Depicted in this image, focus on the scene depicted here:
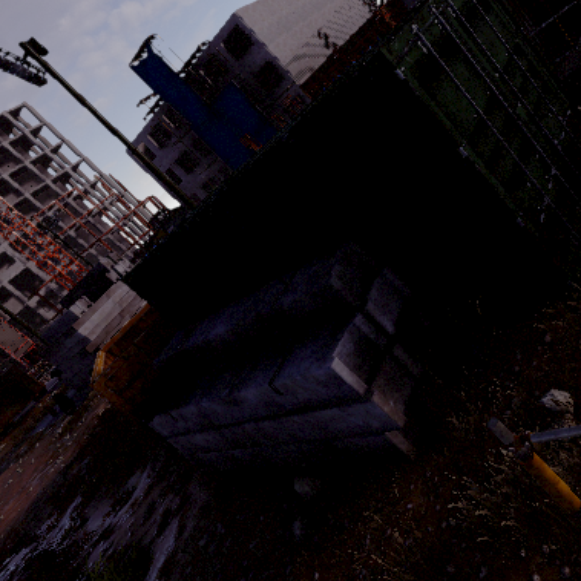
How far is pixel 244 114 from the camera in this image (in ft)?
151

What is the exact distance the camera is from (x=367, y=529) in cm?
410

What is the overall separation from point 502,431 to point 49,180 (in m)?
90.6

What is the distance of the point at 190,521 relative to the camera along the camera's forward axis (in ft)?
22.0

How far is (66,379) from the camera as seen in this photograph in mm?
22525

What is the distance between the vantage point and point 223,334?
5.71 m

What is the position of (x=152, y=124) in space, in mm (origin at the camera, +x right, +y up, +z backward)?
(-14658, 18494, -54405)

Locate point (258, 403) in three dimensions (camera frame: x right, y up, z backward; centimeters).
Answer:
(-26, -105, -499)

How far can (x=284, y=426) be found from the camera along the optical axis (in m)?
4.98

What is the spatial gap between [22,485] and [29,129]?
7956 centimetres

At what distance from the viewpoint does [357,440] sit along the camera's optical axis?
14.4 feet

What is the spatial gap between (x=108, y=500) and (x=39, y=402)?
1016 inches

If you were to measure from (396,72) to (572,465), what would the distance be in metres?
2.74

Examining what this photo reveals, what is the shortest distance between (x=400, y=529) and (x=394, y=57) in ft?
11.4

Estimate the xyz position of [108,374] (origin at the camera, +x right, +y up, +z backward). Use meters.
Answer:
(-2.98, -1.33, -9.08)

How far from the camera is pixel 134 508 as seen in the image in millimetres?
8708

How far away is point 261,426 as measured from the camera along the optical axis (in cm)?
524
